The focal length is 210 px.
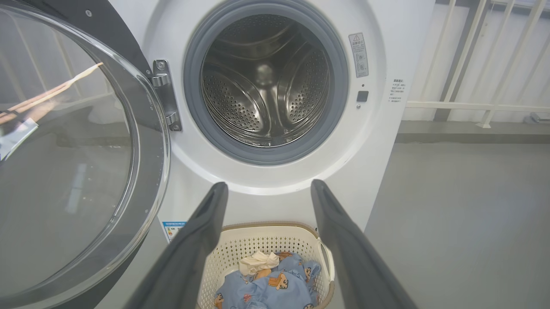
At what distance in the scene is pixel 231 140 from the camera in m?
0.483

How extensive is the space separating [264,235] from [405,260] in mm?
413

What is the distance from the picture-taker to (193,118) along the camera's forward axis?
0.442 meters

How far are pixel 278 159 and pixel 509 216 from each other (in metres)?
0.925

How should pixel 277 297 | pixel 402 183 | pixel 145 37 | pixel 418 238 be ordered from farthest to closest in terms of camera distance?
pixel 402 183 > pixel 418 238 > pixel 277 297 > pixel 145 37

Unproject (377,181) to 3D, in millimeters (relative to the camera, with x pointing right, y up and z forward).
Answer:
(253, -79, 525)

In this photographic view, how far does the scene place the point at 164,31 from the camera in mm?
364

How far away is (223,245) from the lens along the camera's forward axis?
53.8cm

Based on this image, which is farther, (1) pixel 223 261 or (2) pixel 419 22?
(1) pixel 223 261

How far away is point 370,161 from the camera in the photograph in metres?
0.496

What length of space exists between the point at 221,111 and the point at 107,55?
0.829ft

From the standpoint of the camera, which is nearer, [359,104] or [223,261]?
[359,104]

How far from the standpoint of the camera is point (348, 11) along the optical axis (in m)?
0.366

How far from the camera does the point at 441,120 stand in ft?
4.948

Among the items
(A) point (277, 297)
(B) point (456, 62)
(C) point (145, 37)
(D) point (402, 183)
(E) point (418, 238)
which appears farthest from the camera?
(B) point (456, 62)

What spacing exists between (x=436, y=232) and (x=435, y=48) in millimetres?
1076

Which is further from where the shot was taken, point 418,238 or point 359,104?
point 418,238

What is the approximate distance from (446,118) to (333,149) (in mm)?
1477

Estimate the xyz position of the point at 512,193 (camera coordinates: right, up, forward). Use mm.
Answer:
(1023, -190, 872)

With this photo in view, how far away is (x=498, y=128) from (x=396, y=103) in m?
1.527

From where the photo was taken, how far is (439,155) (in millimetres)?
1181

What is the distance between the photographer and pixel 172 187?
19.33 inches

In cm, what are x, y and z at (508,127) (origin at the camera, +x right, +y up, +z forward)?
(155.6, 14.6, 135.1)
